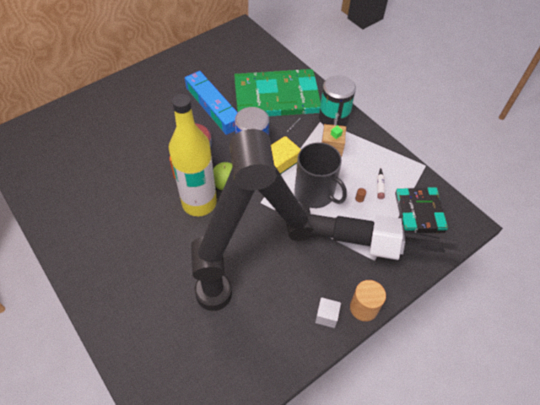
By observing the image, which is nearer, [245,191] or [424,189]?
[245,191]

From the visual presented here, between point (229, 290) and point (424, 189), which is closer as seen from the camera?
point (229, 290)

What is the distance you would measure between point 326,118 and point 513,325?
1.129m

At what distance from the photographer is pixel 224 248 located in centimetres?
75.1

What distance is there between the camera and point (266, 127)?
3.417 ft

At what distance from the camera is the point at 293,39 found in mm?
2616

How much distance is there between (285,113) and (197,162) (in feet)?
1.266

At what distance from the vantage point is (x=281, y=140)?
3.614 ft

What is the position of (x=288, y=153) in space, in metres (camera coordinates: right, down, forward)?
(0.040, -0.110, 1.081)

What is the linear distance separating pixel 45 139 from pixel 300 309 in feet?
2.396

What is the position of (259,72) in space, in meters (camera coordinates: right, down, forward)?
(-0.028, -0.338, 1.261)

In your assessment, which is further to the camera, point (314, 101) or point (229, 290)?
point (314, 101)

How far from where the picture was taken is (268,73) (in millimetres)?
1260

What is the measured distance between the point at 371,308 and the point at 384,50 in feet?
6.652

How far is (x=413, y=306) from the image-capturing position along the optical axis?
1.773m

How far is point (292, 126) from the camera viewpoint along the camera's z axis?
117.6 cm

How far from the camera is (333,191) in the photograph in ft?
3.362
